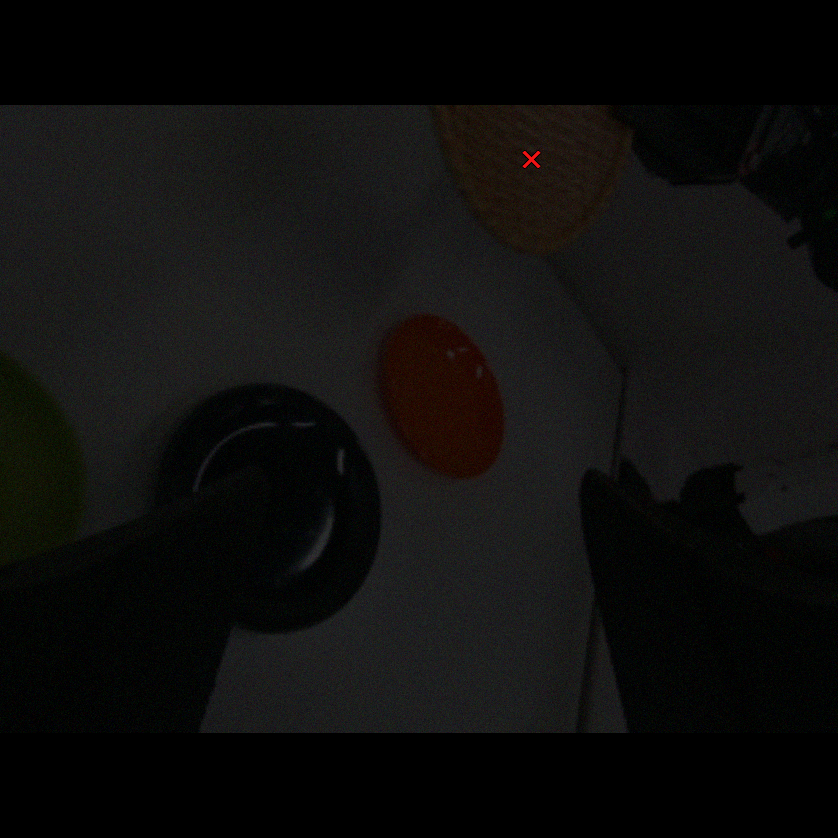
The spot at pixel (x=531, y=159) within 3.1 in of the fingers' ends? No
